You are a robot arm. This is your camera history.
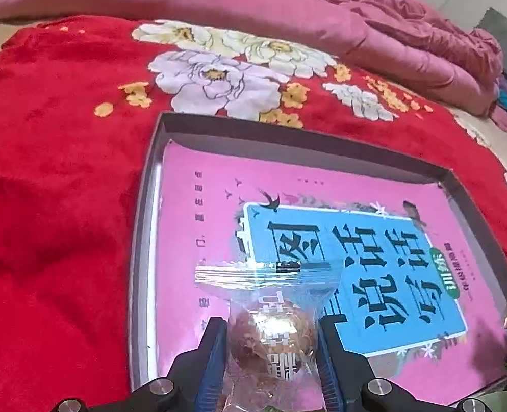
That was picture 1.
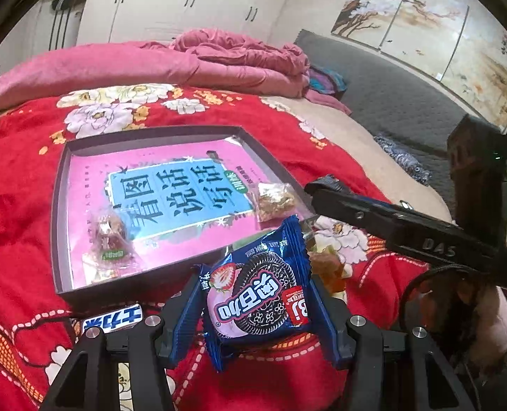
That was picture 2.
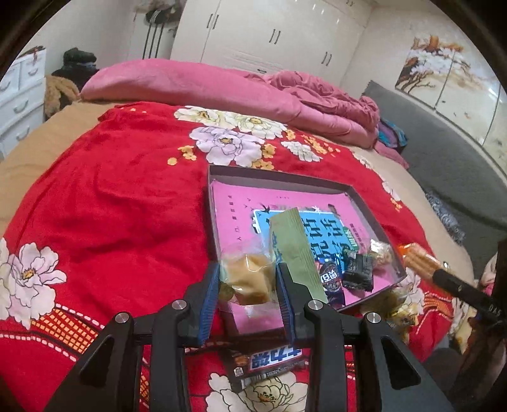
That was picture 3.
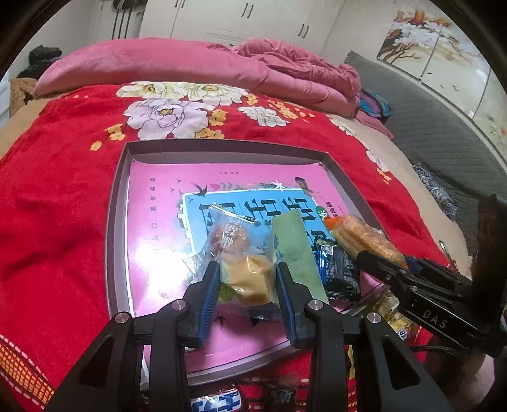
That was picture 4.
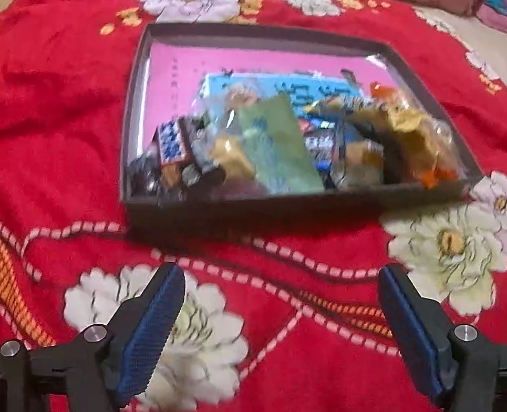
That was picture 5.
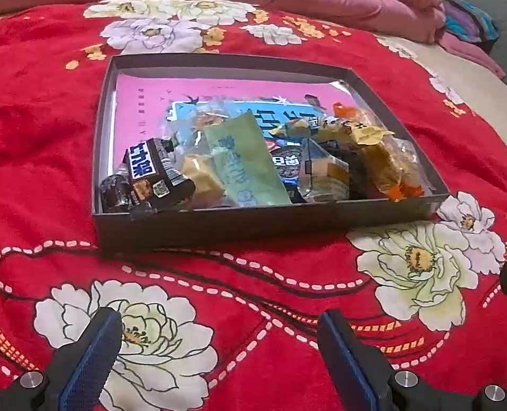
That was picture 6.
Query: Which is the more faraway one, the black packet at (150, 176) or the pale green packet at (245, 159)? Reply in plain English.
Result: That would be the pale green packet.
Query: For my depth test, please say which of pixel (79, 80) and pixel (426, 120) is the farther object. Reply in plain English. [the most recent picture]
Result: Pixel (426, 120) sits farther back.
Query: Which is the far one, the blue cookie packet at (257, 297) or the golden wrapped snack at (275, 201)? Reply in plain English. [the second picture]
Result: Probably the golden wrapped snack.
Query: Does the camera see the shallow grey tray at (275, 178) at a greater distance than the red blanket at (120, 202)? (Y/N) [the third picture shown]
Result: Y.
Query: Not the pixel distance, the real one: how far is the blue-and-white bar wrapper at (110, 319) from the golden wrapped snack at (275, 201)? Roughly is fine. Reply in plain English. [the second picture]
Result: Roughly 8 in.
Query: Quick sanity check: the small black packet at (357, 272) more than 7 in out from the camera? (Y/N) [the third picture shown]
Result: Y.
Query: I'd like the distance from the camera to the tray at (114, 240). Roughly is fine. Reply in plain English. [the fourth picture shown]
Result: I'd say 5 in.
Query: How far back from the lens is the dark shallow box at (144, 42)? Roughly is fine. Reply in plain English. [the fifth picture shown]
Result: Its depth is about 11 in.
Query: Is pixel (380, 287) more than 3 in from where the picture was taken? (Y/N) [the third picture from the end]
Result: Y.
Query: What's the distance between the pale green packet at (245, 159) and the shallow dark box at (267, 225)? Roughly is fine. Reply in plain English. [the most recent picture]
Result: Straight line: 2 in.
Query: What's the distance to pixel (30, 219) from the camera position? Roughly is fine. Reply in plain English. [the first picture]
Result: 6 in, roughly.
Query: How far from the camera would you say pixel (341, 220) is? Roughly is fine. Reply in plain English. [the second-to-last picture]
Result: Pixel (341, 220) sits about 9 in away.
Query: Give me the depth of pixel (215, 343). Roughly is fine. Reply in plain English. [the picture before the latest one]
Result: Maybe 7 in.
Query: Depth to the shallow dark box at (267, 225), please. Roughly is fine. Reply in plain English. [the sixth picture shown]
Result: That's 9 in.
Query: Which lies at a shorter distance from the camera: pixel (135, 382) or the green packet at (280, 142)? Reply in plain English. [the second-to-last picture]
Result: It looks like pixel (135, 382) is nearer.
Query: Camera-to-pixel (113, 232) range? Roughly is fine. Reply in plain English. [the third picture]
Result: That's 7 in.
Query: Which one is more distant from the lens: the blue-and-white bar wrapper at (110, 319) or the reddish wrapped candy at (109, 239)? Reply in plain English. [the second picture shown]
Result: Farther: the reddish wrapped candy
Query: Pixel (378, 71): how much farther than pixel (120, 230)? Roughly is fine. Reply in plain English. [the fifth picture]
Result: By about 6 in.
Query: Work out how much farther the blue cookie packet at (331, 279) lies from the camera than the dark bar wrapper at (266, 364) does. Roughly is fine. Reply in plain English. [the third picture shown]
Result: Estimated 3 in.
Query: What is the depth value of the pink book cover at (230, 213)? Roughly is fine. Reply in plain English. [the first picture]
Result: 8 in.
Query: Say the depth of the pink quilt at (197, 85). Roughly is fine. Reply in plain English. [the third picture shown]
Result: Approximately 19 in.
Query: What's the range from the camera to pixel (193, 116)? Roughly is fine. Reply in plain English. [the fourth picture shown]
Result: Roughly 11 in.
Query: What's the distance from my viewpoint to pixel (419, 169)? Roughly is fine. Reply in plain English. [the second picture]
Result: Pixel (419, 169) sits about 34 in away.
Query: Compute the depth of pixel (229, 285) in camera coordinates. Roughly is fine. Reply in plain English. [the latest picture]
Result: Looks like 8 in.
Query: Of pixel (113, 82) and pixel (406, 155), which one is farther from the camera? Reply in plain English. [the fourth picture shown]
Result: The more distant is pixel (406, 155).
